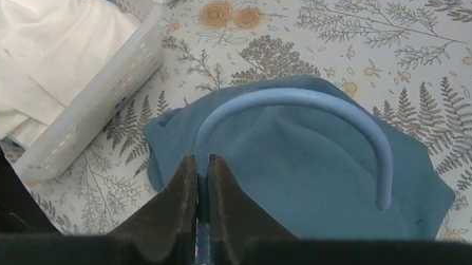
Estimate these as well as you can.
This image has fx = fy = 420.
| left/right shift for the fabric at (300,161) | 7.9 centimetres right |
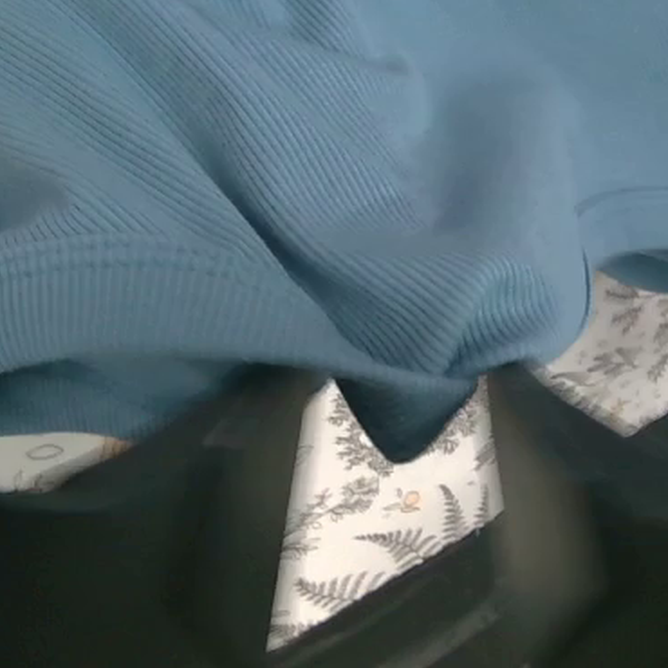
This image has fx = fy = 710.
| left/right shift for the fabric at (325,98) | 1.5 centimetres left |
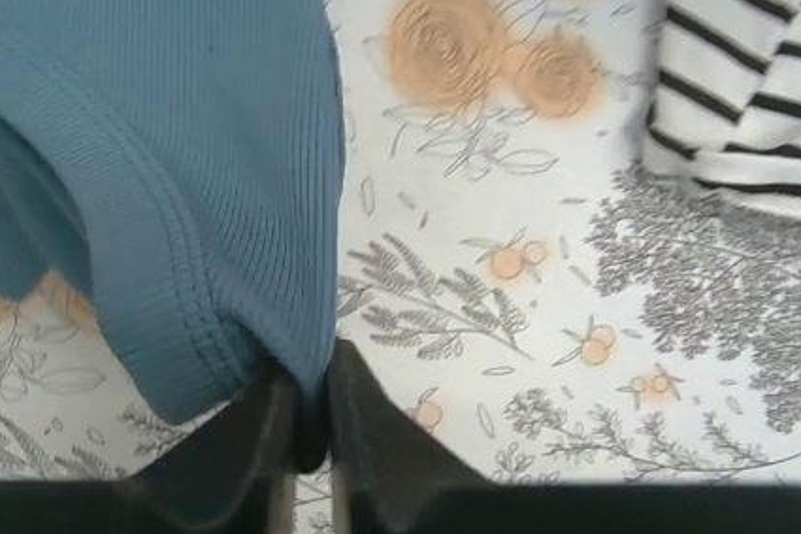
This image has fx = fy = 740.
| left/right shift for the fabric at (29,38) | 6.8 centimetres left |
